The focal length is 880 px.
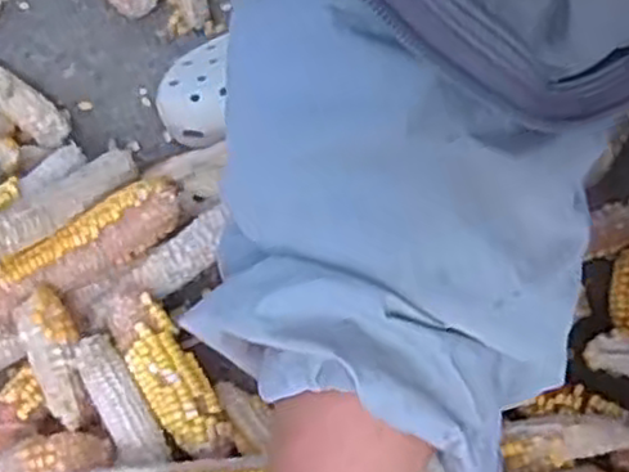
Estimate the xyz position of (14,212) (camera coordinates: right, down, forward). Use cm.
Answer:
(-19.7, -1.5, 56.5)

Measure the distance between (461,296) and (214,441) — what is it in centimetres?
30.9

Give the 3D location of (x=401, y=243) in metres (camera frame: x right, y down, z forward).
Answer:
(0.025, 0.003, 0.264)

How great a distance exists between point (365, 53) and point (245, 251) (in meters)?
0.08

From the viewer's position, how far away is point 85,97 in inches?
29.30

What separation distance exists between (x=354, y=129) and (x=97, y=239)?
14.74 inches

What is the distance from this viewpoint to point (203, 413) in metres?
0.55

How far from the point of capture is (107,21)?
2.604ft

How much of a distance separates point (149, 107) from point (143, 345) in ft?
0.83

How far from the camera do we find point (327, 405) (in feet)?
0.88

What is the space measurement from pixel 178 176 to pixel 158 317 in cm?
13.3

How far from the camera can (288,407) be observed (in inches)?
10.99

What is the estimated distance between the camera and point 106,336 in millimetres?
559

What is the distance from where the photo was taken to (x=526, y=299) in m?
0.29

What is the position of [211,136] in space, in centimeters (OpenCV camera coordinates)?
(-8.1, -7.7, 68.5)

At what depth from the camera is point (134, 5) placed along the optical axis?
77.9 centimetres

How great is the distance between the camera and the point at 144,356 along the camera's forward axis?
0.56 metres
